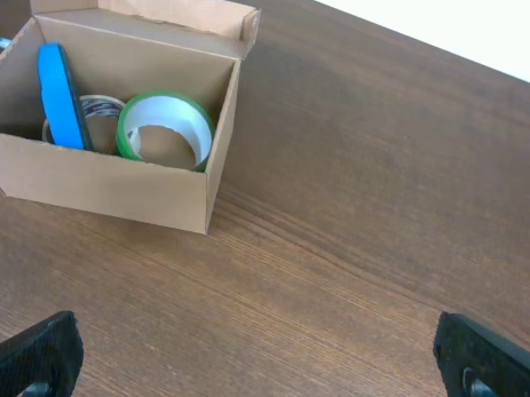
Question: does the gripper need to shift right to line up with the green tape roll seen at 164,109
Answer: No

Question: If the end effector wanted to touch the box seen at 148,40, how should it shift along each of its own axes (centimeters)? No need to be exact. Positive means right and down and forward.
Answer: (-11, -6, 29)

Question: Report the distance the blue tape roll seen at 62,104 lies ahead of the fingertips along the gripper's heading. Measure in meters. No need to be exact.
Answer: 0.24

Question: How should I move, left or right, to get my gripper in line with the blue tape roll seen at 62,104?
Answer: left

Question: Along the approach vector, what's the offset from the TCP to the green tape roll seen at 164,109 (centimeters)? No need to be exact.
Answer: 29

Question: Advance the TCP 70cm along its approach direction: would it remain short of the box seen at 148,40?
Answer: No

